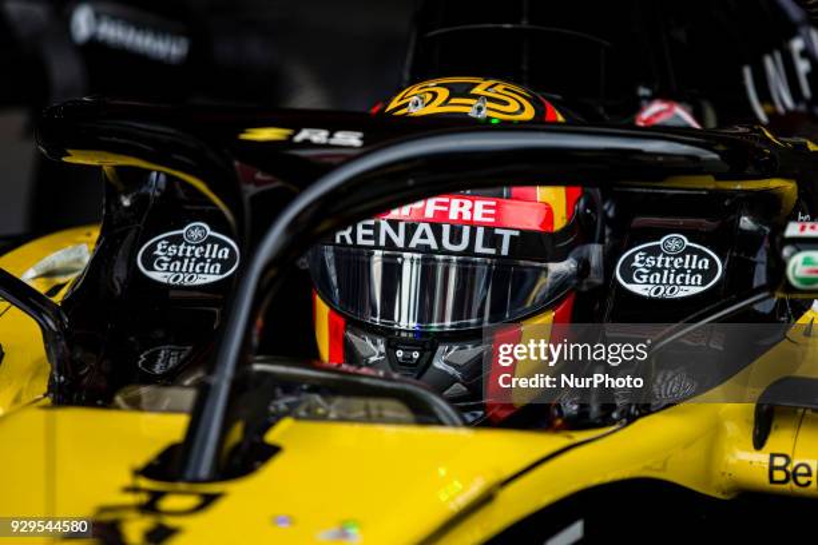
Question: Please work out how wide the racing helmet is.
A: 0.10 m B: 0.04 m C: 0.20 m
Answer: C

Question: the depth at the racing helmet?
A: 1.71 m B: 5.29 m C: 3.01 m D: 0.98 m
Answer: A

Question: need distance the estrella galicia 0,0 logo at pixel [189, 257] to the racing helmet at pixel [455, 262]
A: 0.34 m B: 0.72 m
Answer: A

Question: What's the biggest dimension of the estrella galicia 0,0 logo at pixel [189, 257]?
A: 0.11 m B: 0.06 m
Answer: A

